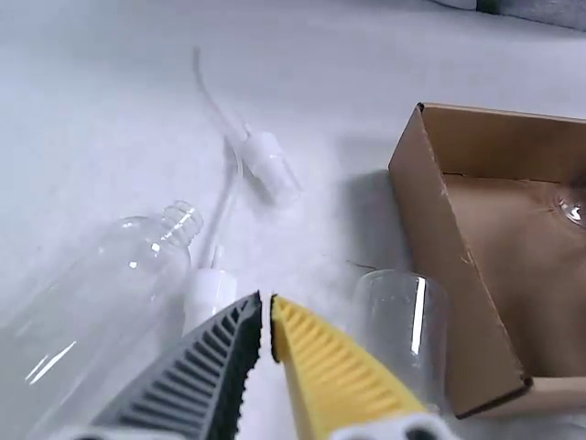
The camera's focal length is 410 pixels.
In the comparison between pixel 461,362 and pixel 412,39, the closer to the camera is pixel 461,362.
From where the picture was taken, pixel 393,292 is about 0.203 metres away.
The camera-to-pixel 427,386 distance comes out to 0.185 metres.
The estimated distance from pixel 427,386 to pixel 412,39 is 0.302 metres.
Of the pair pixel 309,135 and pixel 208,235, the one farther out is pixel 309,135.
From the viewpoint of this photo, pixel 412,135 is 0.241 metres away.
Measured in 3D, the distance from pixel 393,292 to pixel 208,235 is 0.101 metres.
